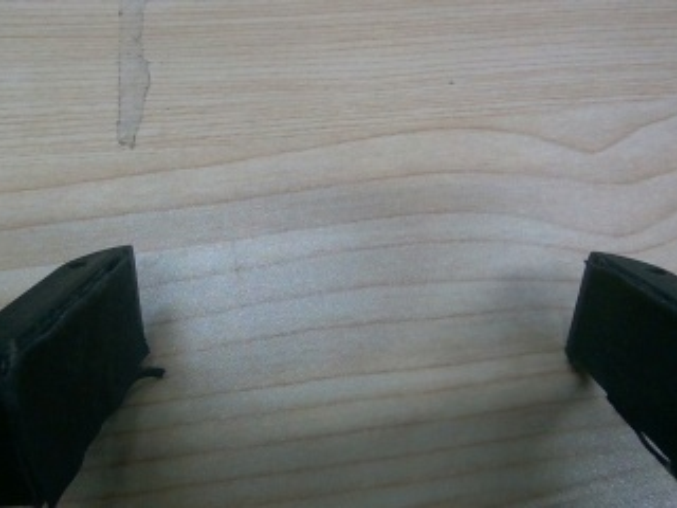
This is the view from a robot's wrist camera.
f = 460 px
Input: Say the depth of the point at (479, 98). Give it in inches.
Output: 5.9
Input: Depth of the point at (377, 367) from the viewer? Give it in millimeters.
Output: 123
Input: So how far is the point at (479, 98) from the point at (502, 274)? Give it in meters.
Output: 0.058
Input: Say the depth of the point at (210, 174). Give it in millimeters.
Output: 133
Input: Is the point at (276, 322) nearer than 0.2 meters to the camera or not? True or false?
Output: True
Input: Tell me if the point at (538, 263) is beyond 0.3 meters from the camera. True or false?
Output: False
